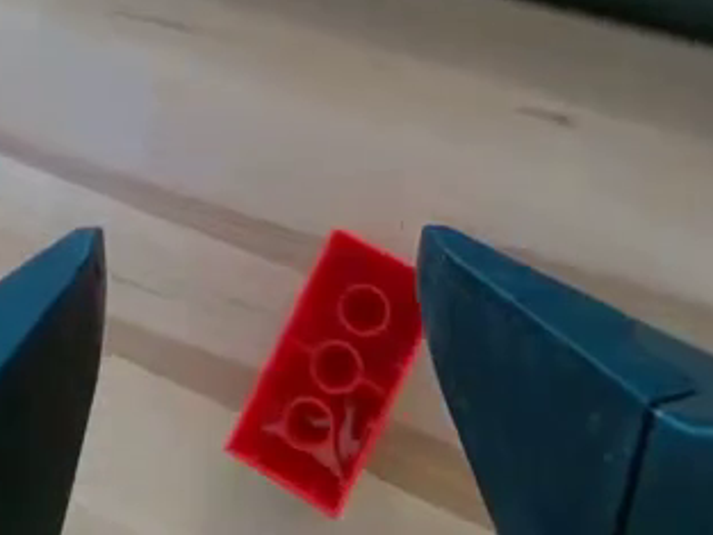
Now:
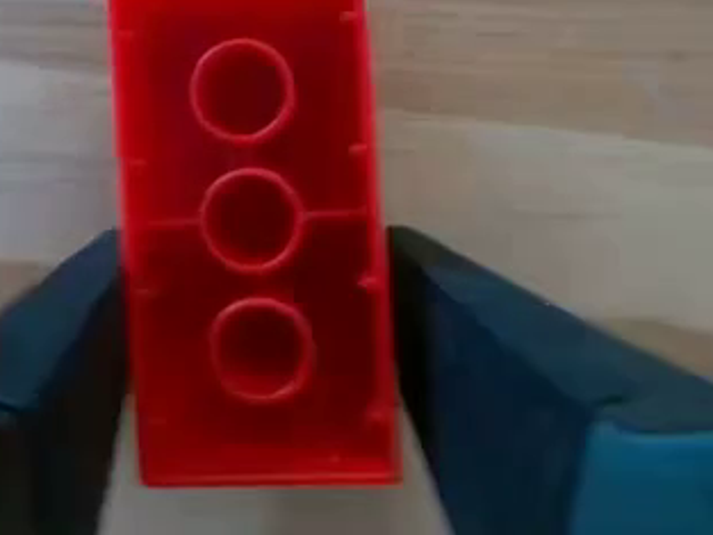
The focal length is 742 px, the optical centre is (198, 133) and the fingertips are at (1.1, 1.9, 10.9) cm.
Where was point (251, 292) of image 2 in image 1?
[318, 396]
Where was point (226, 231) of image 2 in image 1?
[328, 362]
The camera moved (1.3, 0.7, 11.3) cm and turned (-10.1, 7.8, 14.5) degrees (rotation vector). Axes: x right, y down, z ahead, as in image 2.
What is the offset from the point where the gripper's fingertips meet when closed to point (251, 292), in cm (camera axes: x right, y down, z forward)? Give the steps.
Same point in image 1: (318, 396)
Lens distortion: small
Corrected for the turn = (318, 396) rotated by (10.1, -7.8, -14.5) degrees = (256, 231)
Disparity in y = 231 - 292 = -61 px
Pixels from centre = 231 - 133 = 98 px
Depth = (focal length * move down - pixels from centre * move ahead) / disparity = (742 * 0.7 - 98 * 11.3) / (-61) = (519.4 - 1107.4) / (-61) = -588 / (-61) = 9.6 cm
Right of the camera = (x - centre x) * depth / focal length = (251 - 198) * 9.6 / 742 = 0.7 cm
Down from the camera = (y - centre y) * depth / focal length = (292 - 133) * 9.6 / 742 = 2.1 cm
Offset = (right, down, depth) - fingertips = (0.7, 2.1, 9.6) - (1.1, 1.9, 10.9) = (-0.4, 0.2, -1.3) cm
Between the fingers? yes
